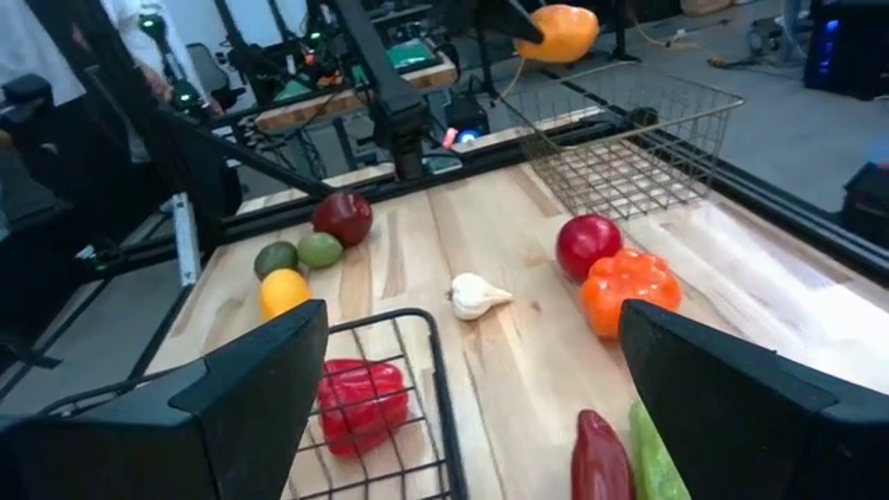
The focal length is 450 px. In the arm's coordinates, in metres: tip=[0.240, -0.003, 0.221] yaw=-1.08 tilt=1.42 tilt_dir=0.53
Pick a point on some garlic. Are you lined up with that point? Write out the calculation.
Garlic: pixel (474, 296)
Spot straight below the gripper: below the image
Offset right in the image ≈ -0.024 m
Offset up in the image ≈ 0.276 m
Image right, in the arm's axes = (cos(yaw), sin(yaw)) = (cos(-1.08), sin(-1.08)) = (0.471, -0.882)
Image up, in the arm's axes = (-sin(yaw), cos(yaw)) = (0.882, 0.471)
Move = offset right × image right + offset up × image up = -0.024 × (0.471, -0.882) + 0.276 × (0.882, 0.471) = (0.232, 0.151) m
Goal = tip + move = (0.240, -0.003) + (0.232, 0.151) = (0.472, 0.148) m
Distance to move = √(0.232² + 0.151²) = 0.277 m
Lined up (within 0.02 m)? 0.277 ≥ 0.02, so no
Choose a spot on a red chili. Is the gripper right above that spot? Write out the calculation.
Red chili: pixel (600, 464)
Spot straight below the gripper: below the image
Offset right in the image ≈ 0.043 m
Offset up in the image ≈ 0.086 m
Image right, in the arm's axes = (cos(yaw), sin(yaw)) = (cos(-1.08), sin(-1.08)) = (0.471, -0.882)
Image up, in the arm's axes = (-sin(yaw), cos(yaw)) = (0.882, 0.471)
Move = offset right × image right + offset up × image up = 0.043 × (0.471, -0.882) + 0.086 × (0.882, 0.471) = (0.096, 0.003) m
Goal = tip + move = (0.240, -0.003) + (0.096, 0.003) = (0.336, 0.000) m
Distance to move = √(0.096² + 0.003²) = 0.096 m
Lined up (within 0.02 m)? 0.096 ≥ 0.02, so no
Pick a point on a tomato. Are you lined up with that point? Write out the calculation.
Tomato: pixel (591, 240)
Spot straight below the gripper: below the image
Offset right in the image ≈ 0.099 m
Offset up in the image ≈ 0.303 m
Image right, in the arm's axes = (cos(yaw), sin(yaw)) = (cos(-1.08), sin(-1.08)) = (0.471, -0.882)
Image up, in the arm's axes = (-sin(yaw), cos(yaw)) = (0.882, 0.471)
Move = offset right × image right + offset up × image up = 0.099 × (0.471, -0.882) + 0.303 × (0.882, 0.471) = (0.314, 0.055) m
Goal = tip + move = (0.240, -0.003) + (0.314, 0.055) = (0.554, 0.052) m
Distance to move = √(0.314² + 0.055²) = 0.319 m
Lined up (within 0.02 m)? 0.319 ≥ 0.02, so no
